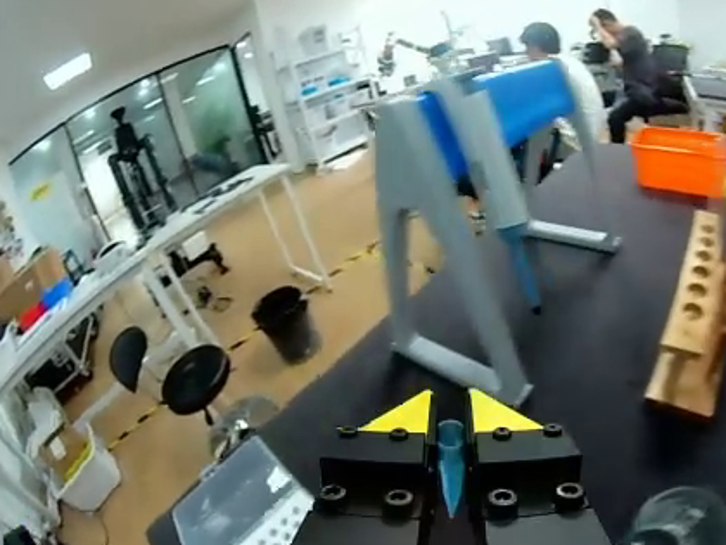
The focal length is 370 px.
Can you see whether the surface at (517, 28) or the surface at (401, 443) is farther from the camera? The surface at (517, 28)
What distance is the surface at (353, 289) from the camera at? 6.6 ft
Could you estimate how far the surface at (227, 141) is from the camera? 17.3 ft
the depth at the surface at (303, 26)? 13.4 ft
